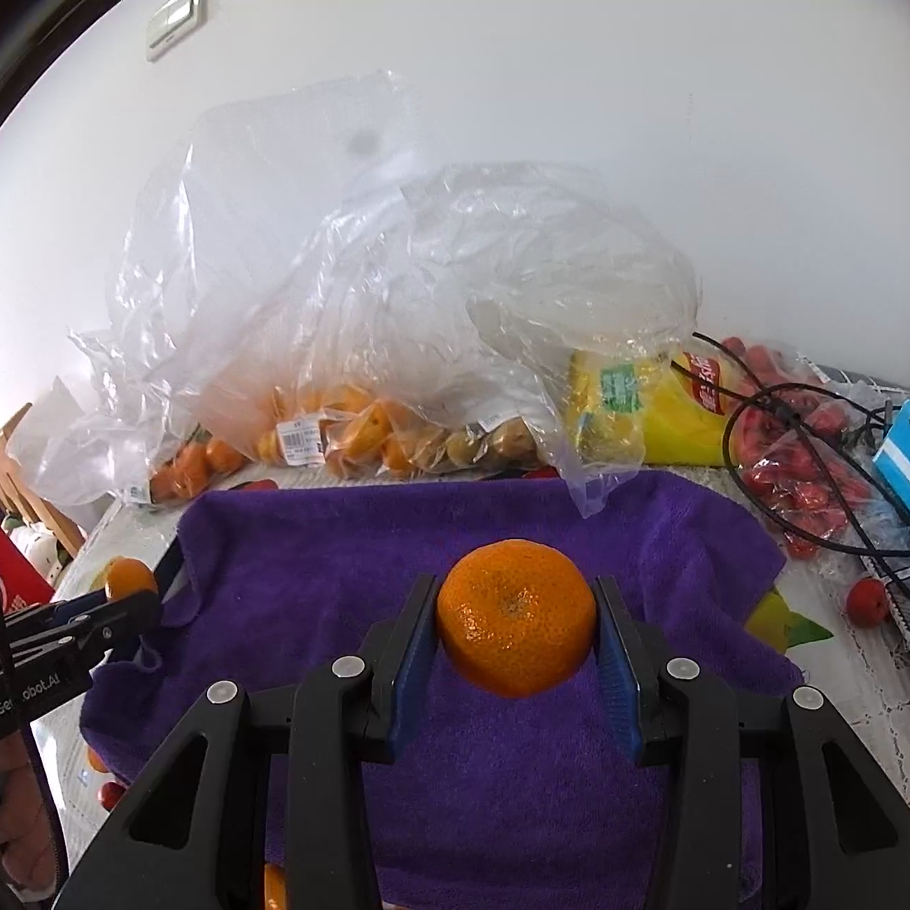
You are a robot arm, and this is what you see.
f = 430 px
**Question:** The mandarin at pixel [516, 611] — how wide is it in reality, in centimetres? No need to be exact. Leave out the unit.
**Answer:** 4

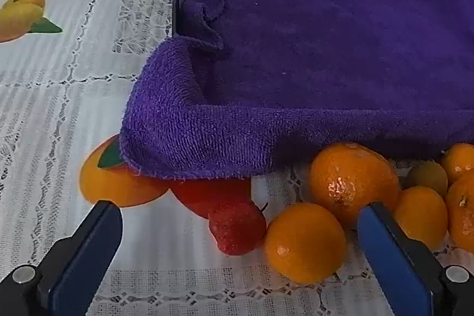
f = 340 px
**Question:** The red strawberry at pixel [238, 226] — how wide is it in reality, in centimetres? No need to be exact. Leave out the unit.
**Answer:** 2

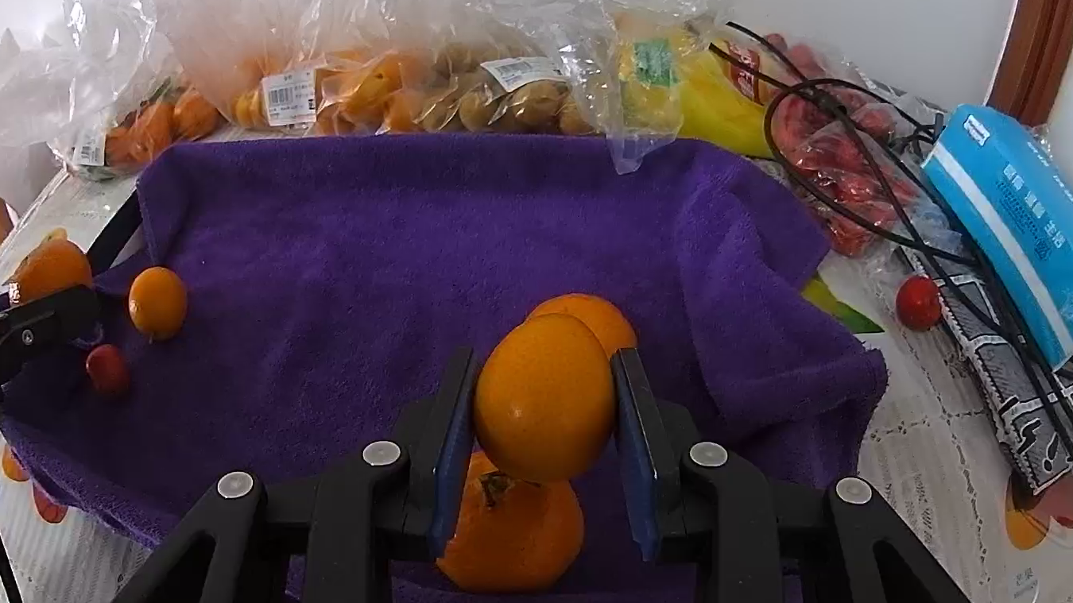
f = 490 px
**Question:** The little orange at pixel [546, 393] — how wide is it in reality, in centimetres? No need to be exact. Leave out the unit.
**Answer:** 3

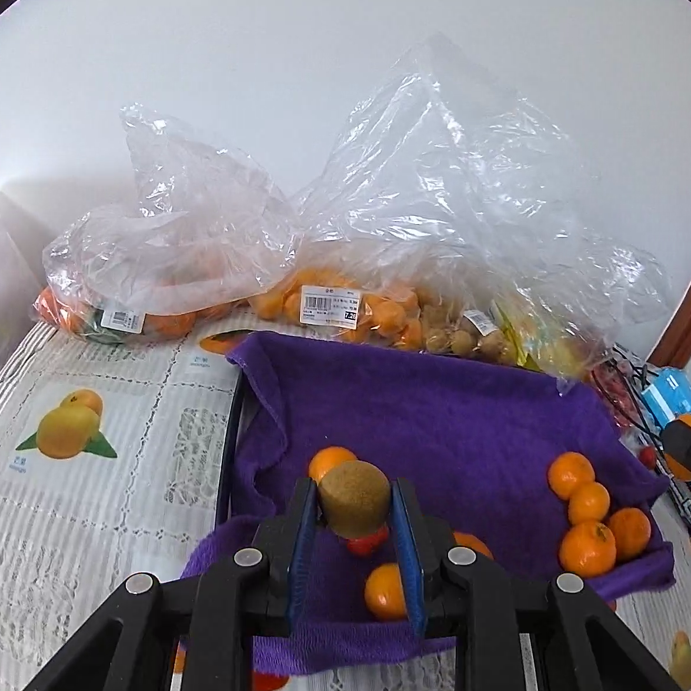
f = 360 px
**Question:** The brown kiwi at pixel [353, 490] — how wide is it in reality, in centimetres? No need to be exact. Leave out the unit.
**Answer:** 2

